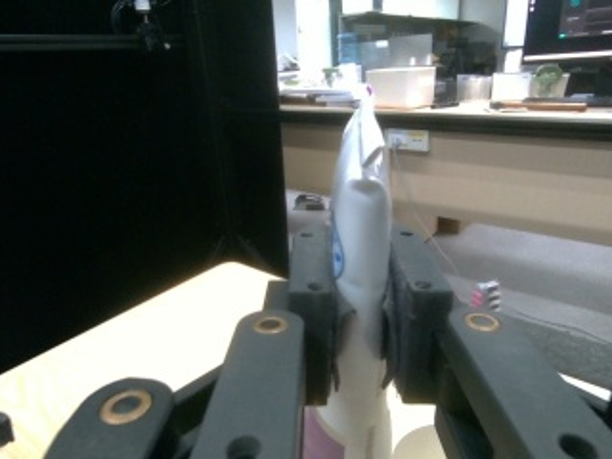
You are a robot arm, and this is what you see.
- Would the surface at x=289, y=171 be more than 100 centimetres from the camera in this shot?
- yes
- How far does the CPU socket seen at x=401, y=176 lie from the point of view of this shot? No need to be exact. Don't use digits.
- CPU socket not found
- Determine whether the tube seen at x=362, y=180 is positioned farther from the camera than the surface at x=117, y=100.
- no
